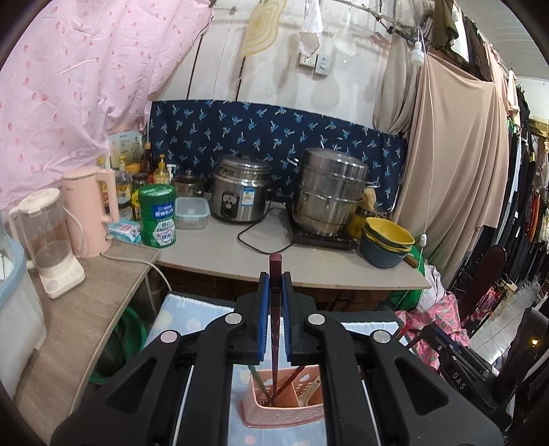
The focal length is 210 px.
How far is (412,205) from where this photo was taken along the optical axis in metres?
1.01

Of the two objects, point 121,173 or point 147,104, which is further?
point 147,104

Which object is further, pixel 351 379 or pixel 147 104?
pixel 147 104

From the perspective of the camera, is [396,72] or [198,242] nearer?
[198,242]

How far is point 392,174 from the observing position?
3.306 feet

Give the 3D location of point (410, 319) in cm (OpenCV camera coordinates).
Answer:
(66.1, 47.0, 79.3)

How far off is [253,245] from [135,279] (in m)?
0.43

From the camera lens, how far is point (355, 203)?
0.80 m

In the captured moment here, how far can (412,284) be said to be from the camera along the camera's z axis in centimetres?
70.0

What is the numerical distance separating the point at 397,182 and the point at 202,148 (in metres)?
1.08

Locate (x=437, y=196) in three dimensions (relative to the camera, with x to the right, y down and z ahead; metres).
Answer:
(0.965, -0.156, 0.972)

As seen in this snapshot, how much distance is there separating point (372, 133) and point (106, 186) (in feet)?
3.95

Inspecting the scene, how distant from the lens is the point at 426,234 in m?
1.12

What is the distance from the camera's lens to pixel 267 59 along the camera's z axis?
0.90 m

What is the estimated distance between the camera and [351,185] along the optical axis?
29.05 inches

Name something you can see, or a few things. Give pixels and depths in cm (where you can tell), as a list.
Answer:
- dark red chopstick [275,329]
- blender [47,243]
- rice cooker [240,202]: 82.2 cm
- green can [158,214]: 56.4 cm
- steel steamer pot [329,191]: 74.6 cm
- counter [219,250]: 68.9 cm

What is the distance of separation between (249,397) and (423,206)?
123.4 cm

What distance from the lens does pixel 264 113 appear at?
938 mm
